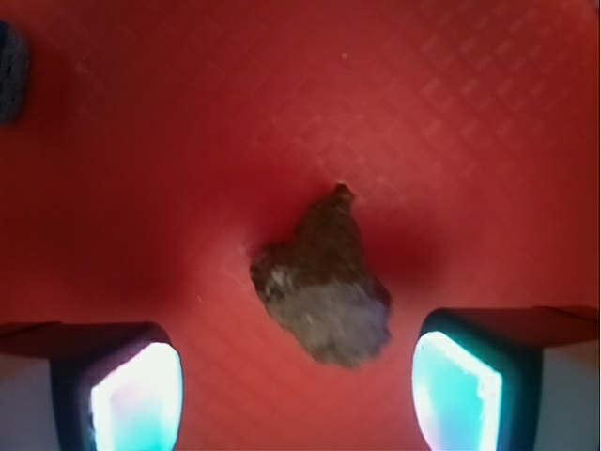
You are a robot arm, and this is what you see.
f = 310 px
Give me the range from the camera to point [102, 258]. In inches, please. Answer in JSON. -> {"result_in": 4.3}
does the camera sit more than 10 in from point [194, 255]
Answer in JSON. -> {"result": false}
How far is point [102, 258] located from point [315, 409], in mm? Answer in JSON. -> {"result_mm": 102}
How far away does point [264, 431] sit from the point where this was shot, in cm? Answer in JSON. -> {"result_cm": 12.6}
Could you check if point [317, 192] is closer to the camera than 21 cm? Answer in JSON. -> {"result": true}
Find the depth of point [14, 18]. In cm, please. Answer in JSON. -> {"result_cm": 9.0}
